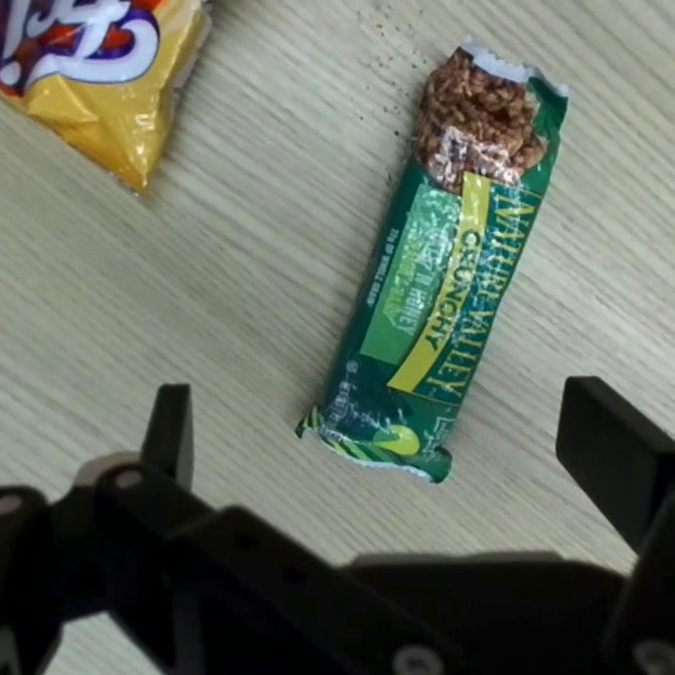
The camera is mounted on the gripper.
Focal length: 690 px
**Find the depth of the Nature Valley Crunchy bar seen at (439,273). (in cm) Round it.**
20

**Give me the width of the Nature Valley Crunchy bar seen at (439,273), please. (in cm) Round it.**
4

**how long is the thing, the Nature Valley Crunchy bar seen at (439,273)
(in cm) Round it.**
12

